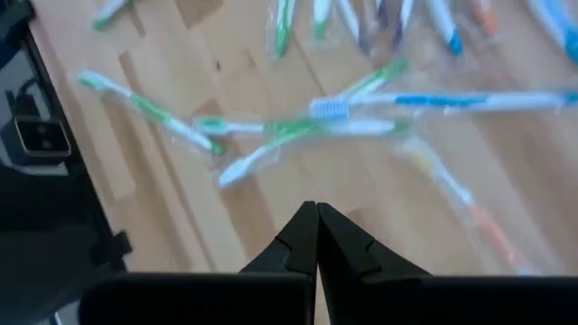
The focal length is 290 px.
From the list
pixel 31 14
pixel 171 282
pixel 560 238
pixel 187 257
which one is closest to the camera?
pixel 171 282

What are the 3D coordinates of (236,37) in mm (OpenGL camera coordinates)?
(-49, 119, -275)

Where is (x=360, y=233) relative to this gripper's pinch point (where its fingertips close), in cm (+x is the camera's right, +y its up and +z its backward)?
(0.9, 0.0, 3.1)

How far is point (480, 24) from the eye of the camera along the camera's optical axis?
8.50 inches

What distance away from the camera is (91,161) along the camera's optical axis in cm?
32.9

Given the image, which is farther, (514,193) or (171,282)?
(514,193)

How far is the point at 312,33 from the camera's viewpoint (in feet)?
0.831

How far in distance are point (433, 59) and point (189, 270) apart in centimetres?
29.2

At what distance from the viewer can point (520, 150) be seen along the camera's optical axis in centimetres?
21.0

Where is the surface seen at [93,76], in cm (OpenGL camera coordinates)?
(-21.1, 9.5, -31.4)

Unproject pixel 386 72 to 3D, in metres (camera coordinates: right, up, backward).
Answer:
(0.079, 0.074, -0.236)

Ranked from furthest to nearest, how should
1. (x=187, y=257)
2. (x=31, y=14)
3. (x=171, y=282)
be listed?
(x=31, y=14)
(x=187, y=257)
(x=171, y=282)

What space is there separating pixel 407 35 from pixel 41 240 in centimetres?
43.2

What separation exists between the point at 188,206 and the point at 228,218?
0.046 meters

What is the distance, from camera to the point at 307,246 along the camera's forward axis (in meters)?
0.070

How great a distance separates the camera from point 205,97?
0.285 m

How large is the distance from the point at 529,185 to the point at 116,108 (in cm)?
38.4

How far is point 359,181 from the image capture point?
0.243m

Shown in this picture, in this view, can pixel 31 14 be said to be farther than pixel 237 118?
Yes

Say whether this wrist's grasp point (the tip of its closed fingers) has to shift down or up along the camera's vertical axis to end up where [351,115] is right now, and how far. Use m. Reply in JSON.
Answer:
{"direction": "up", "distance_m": 0.059}

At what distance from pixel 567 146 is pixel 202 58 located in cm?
30.4

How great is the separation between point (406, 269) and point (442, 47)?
0.718 ft

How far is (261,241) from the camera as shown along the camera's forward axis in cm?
27.0

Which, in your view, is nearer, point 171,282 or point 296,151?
point 171,282

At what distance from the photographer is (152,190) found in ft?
1.001

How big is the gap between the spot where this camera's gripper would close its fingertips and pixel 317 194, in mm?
146

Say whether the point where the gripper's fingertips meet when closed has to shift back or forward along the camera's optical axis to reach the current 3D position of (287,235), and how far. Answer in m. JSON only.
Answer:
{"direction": "back", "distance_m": 0.033}
